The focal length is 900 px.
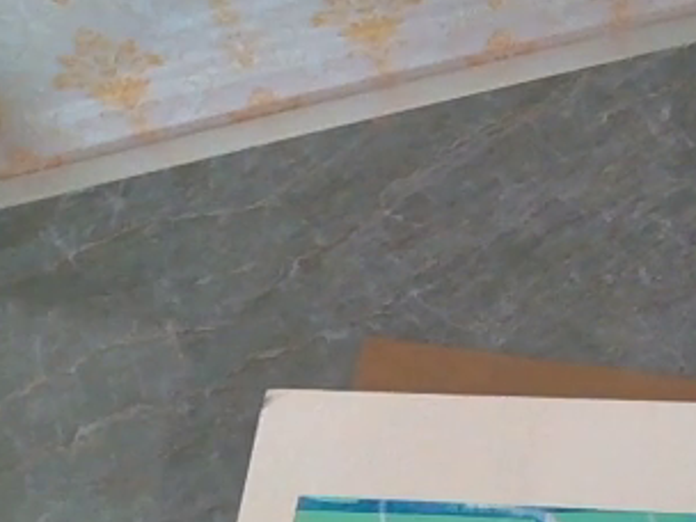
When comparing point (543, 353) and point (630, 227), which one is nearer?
point (543, 353)

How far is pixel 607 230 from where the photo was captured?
42.8 cm

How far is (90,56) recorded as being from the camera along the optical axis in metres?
0.510

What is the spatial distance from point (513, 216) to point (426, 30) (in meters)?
0.131

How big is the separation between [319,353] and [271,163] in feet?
0.413

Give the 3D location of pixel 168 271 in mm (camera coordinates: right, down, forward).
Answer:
(-89, 6, 479)

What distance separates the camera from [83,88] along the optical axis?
525mm

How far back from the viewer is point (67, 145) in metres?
0.555

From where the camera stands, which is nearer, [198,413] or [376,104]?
[198,413]

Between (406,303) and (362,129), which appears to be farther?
(362,129)

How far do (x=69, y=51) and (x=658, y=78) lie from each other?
31.0 cm

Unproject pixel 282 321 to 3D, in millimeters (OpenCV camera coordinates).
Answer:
(-30, 30, 443)

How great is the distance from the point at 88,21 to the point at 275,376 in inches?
8.24

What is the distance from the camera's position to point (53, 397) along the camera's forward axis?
451 millimetres

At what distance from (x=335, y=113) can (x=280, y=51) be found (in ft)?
0.143

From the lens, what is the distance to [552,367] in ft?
1.281

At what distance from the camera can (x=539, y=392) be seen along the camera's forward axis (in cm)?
38.5

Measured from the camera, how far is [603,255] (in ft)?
1.378

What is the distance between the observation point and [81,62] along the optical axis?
0.513 meters

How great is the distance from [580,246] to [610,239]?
15 millimetres

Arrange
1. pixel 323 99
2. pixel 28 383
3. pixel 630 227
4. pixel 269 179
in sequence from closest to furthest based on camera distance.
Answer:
pixel 630 227, pixel 28 383, pixel 269 179, pixel 323 99

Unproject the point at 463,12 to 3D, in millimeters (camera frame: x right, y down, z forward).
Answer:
(65, -137, 509)

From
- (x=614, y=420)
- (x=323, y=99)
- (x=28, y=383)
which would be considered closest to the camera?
(x=614, y=420)
